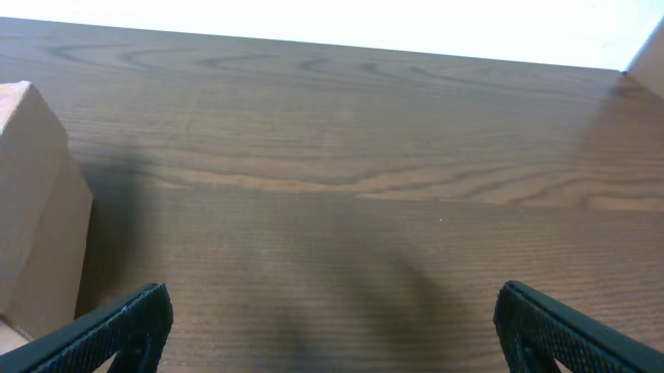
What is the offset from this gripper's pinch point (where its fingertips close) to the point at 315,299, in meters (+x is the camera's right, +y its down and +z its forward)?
(-0.008, 0.041, 0.128)

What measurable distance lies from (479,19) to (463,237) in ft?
1.37

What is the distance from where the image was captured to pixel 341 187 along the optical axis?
305 mm

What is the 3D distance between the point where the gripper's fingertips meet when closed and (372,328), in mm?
133

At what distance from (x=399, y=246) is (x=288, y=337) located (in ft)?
0.36

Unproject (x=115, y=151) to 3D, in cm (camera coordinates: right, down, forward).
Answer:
(-19.8, -3.1, 31.0)

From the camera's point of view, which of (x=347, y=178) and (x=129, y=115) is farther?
(x=129, y=115)

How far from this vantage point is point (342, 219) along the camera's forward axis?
277 mm

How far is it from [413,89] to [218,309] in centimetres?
37.4

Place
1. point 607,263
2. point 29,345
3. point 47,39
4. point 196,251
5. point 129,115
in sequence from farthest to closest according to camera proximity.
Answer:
point 47,39, point 129,115, point 607,263, point 196,251, point 29,345

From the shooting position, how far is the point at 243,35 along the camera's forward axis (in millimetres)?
538

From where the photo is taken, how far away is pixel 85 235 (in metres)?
0.24

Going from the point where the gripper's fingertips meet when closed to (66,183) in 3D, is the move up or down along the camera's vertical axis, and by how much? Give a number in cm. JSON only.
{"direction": "up", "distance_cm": 3.6}

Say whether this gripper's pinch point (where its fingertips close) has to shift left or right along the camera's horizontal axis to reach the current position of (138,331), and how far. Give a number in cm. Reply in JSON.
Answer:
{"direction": "left", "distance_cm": 4.7}

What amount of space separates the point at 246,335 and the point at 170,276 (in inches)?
2.67

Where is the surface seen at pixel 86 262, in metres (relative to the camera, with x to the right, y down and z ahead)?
(-0.164, 0.053, 0.226)

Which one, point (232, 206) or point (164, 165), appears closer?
point (232, 206)

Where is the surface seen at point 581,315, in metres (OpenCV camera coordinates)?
(0.051, 0.026, 0.067)

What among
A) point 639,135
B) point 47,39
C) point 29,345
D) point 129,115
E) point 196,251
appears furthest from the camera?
point 47,39

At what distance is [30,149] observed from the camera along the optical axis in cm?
18.1

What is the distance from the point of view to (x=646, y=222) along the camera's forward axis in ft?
1.01

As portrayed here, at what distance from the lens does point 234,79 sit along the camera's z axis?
434 millimetres

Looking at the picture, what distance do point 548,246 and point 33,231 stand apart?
34.8 cm

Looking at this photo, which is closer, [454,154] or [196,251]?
[196,251]

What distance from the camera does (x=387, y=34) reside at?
1.780 feet

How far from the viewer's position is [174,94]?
1.289 ft

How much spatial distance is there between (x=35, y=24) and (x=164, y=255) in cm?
50.4
